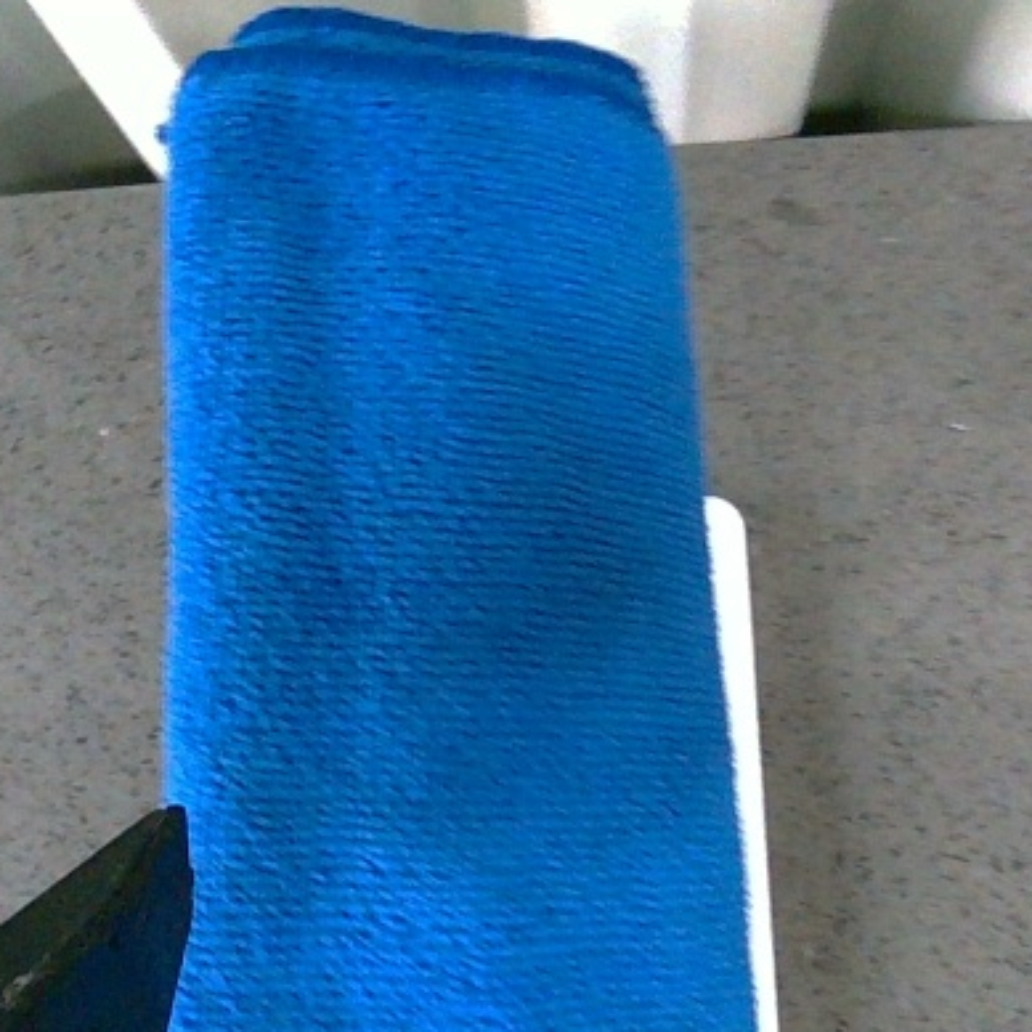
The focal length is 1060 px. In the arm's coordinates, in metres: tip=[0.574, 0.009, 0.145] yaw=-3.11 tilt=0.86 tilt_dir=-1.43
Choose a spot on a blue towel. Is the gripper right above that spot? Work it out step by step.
Blue towel: at (462, 1028)
Spot straight below the gripper: (615, 909)
Gap right in the picture ≈ -0.023 m
Gap up in the picture ≈ -0.017 m
Picture right, in the arm's axes = (cos(yaw), sin(yaw)) = (cos(-3.11), sin(-3.11)) = (-1.000, -0.032)
Picture up, in the arm's axes = (-sin(yaw), cos(yaw)) = (0.032, -1.000)
Move = gap right * picture right + gap up * picture up = -0.023 * (-1.000, -0.032) + (-0.017) * (0.032, -1.000) = (0.022, 0.018) m
Target = tip + move = (0.574, 0.009) + (0.022, 0.018) = (0.596, 0.027) m
Length of the move = sqrt(0.022^2 + 0.018^2) = 0.028 m
Lined up (within 0.02 m)? 0.028 >= 0.02, so no
